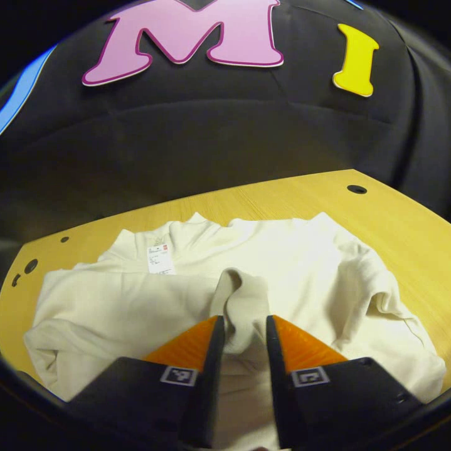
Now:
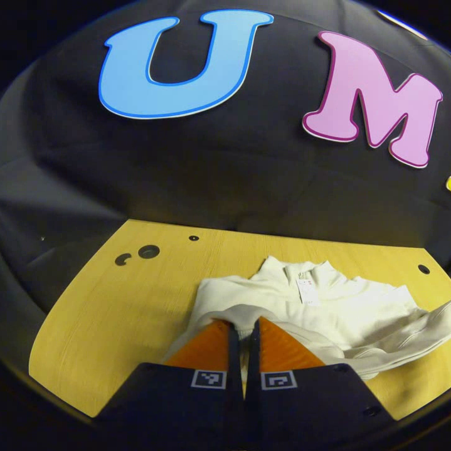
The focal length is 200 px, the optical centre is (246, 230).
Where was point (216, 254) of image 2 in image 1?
[81, 247]
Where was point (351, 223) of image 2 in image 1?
[217, 160]
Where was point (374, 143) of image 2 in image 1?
[180, 58]
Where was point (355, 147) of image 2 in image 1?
[156, 72]
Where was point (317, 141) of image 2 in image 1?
[108, 88]
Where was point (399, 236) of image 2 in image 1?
[304, 158]
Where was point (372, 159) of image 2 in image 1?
[189, 74]
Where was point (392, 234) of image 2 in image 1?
[291, 158]
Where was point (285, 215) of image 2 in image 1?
[129, 180]
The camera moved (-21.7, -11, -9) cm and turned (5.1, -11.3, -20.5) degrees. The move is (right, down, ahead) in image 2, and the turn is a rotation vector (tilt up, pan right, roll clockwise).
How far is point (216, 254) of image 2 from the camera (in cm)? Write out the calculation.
Match in image 1: (81, 247)
Lens distortion: too large to triangulate
Estimated depth ≈ 48.4 cm
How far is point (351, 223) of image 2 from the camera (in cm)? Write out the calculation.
Match in image 1: (217, 160)
Lens distortion: too large to triangulate
Estimated depth ≈ 50.3 cm
